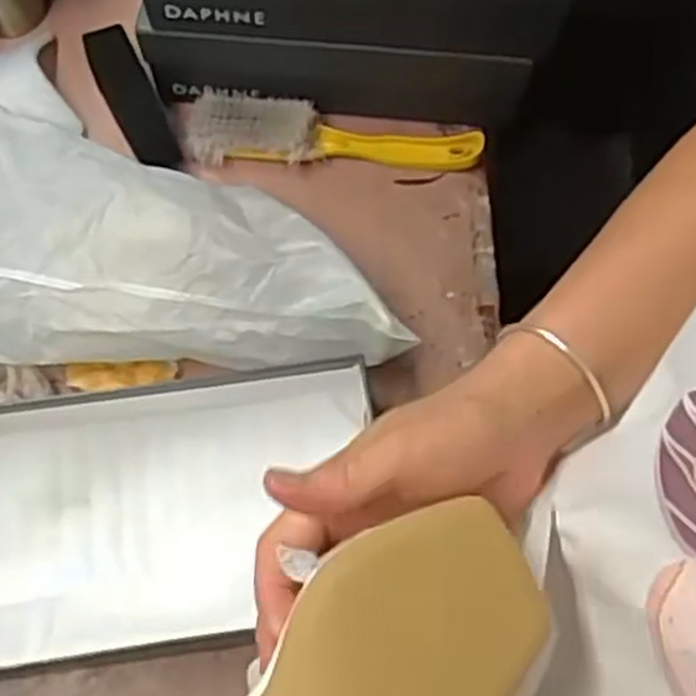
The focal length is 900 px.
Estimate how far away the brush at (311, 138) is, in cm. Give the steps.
Edges: (175, 125), (484, 138)
Real size parallel to the image plane ≈ 24.7 cm
Size in the image = √((484 − 175)² + (138 − 125)²) = 309 px
Depth = focal length × real size ÷ size in the image = 900 × 24.7 ÷ 309 = 71.9 cm
